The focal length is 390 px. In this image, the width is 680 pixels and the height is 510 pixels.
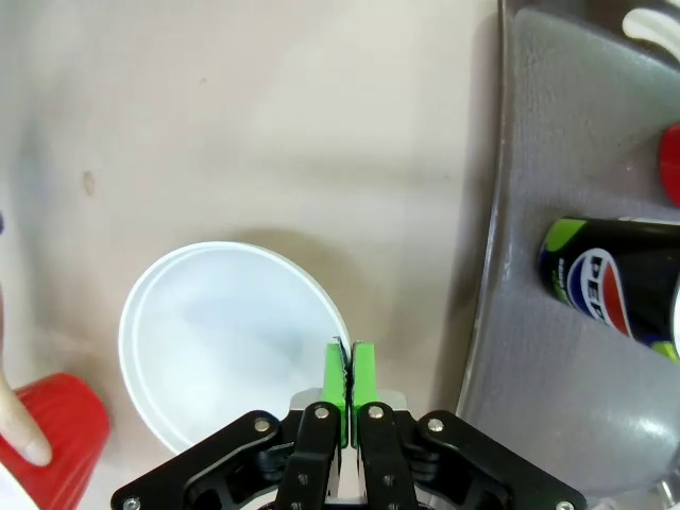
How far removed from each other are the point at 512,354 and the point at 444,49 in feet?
0.59

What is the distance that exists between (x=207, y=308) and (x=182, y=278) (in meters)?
0.02

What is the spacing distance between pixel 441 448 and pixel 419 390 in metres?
0.13

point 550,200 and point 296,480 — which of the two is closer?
point 296,480

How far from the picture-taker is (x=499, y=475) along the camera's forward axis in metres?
0.08

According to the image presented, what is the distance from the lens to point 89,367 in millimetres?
221

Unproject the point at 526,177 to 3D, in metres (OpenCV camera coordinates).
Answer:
(0.100, -0.047, 0.193)

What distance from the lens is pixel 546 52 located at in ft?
0.60

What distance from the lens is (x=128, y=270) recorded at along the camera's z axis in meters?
0.21

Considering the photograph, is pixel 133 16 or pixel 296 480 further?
pixel 133 16

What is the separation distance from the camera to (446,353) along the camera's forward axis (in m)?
0.21

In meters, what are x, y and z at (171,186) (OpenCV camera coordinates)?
(-0.099, -0.044, 0.202)

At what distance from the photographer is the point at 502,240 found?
0.653ft

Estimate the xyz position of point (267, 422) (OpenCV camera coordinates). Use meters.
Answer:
(-0.021, 0.043, 0.097)

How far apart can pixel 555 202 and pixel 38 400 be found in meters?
0.32

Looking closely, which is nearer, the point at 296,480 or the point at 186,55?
the point at 296,480

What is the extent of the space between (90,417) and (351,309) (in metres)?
0.18

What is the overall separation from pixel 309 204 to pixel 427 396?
131 mm

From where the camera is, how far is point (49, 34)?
7.27 inches

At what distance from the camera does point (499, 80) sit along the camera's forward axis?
7.44 inches

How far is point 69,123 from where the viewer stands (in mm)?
196
